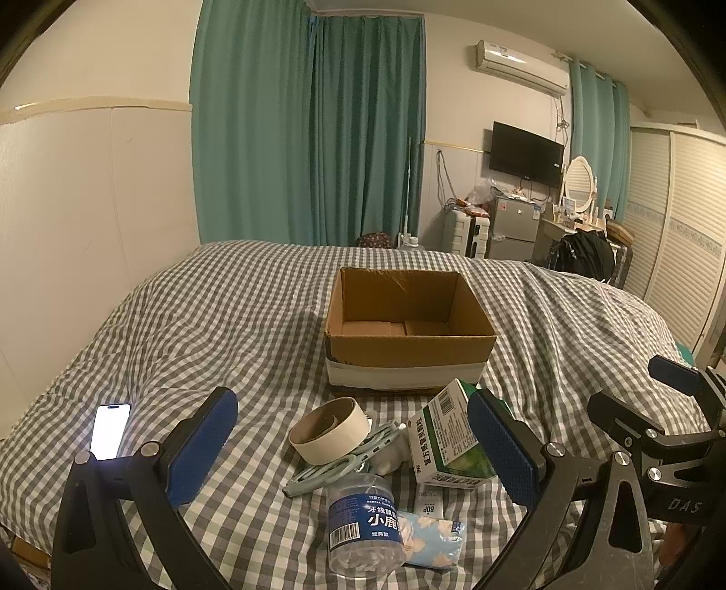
From where this photo was taken, how far away is the blue tissue pack located at (431, 540)? I need it in cm. Roughly is fine. Just the number.
18

Camera-to-blue label located at (365, 529) range? I need it in cm. Roughly is fine. Just the number.
16

In this picture, how far from the camera is the small white packet located at (429, 497)? I need it in cm. Roughly is fine. Just the number.
23

